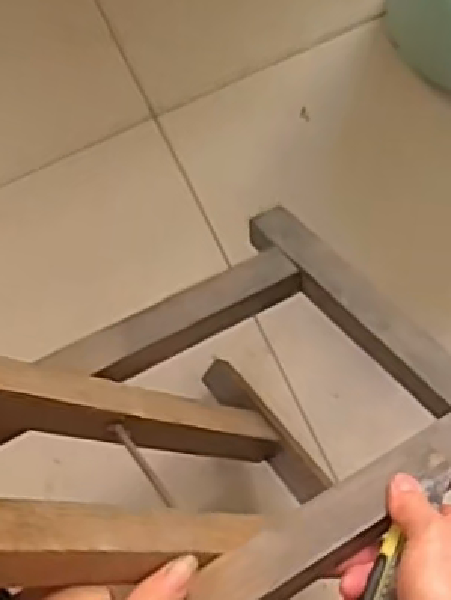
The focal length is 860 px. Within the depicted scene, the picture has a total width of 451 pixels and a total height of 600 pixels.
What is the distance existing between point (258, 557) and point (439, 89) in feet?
1.66

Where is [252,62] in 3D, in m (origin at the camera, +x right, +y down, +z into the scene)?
(0.026, -0.223, 0.813)

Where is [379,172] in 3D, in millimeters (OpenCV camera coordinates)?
(141, -116, 782)

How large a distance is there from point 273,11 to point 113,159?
8.16 inches

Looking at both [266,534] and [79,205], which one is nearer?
[266,534]

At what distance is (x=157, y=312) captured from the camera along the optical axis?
592 mm

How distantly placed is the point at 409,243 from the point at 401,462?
32.0 cm

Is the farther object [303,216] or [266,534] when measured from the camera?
[303,216]

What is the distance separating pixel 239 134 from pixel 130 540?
18.43 inches

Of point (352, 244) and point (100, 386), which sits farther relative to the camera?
point (352, 244)

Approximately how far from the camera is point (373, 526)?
1.507ft

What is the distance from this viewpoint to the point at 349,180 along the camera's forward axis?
0.78 m

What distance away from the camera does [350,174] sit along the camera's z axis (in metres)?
0.78

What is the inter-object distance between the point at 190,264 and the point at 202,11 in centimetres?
25.0

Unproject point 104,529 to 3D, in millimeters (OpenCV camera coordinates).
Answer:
(-57, 109, 411)

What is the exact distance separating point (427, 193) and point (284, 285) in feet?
0.76

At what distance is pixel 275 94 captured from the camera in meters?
0.80

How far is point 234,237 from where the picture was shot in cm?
76.5

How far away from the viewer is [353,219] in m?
0.78

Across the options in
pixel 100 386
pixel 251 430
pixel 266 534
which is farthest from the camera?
pixel 251 430

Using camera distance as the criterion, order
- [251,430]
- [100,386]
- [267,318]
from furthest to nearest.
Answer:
[267,318] → [251,430] → [100,386]

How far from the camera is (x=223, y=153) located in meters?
0.79

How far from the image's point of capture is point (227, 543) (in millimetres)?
459
